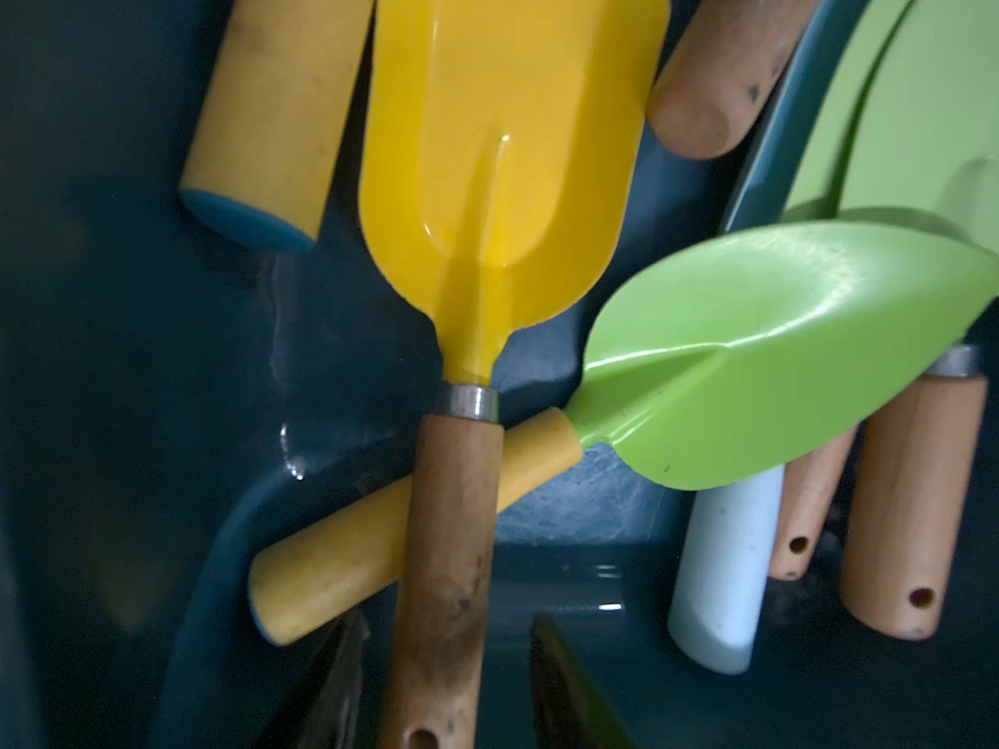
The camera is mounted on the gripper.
Query: Assuming the camera doesn't move, which way should the pale handle seen at (922, 432) be pushed sideways so it sits in the horizontal centre of the image?
(A) left (B) right
Result: A
Query: Hey, how would you shift the pale handle seen at (922, 432) so it ends up where the yellow shovel seen at (510, 87) is? Use the camera's left/right, up/down and forward/back.
(A) 12 cm to the left, 8 cm down and 2 cm back (B) 12 cm to the right, 8 cm up and 2 cm back (C) 12 cm to the left, 8 cm up and 2 cm back (D) 12 cm to the right, 8 cm down and 2 cm back
Result: C
Query: Is the green trowel seen at (764, 336) located right or left of the gripper in the camera view?
(A) left (B) right
Result: B
Query: In this photo, which way must the green trowel seen at (764, 336) travel vertically to reach the yellow shovel seen at (510, 87): up or down?
(A) down (B) up
Result: B
